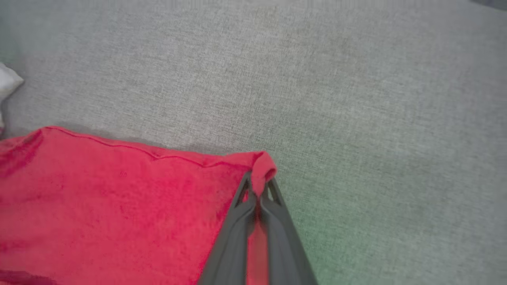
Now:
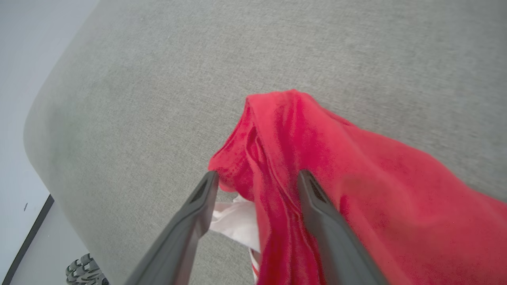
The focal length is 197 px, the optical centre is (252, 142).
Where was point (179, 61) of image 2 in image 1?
out of view
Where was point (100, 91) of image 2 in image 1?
out of view
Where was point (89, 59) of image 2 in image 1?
out of view
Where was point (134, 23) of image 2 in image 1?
out of view
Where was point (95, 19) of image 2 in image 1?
out of view
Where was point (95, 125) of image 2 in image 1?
out of view
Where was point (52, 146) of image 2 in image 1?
out of view
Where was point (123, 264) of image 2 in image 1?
out of view
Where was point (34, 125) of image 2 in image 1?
out of view
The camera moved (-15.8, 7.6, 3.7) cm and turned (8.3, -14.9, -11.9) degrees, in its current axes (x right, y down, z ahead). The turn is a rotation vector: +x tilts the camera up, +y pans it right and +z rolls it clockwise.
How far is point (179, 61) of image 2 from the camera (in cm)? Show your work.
Match in image 1: out of view, so can't triangulate
Depth by eye ≈ 23.2 cm
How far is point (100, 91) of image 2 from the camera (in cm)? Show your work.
Match in image 1: out of view, so can't triangulate
Depth by eye ≈ 27.7 cm
